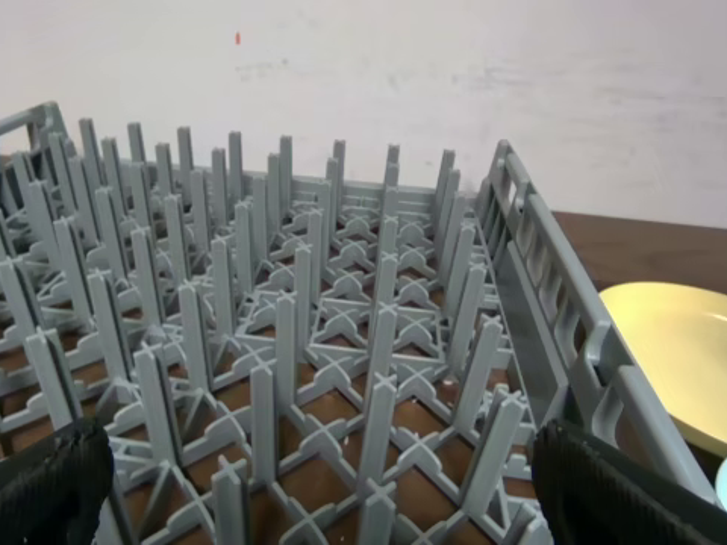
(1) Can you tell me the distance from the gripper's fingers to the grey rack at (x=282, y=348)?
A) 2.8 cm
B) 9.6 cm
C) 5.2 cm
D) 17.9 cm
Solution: D
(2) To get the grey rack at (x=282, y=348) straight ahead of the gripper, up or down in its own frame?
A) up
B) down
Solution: B
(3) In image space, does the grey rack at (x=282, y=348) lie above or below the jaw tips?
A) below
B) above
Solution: B
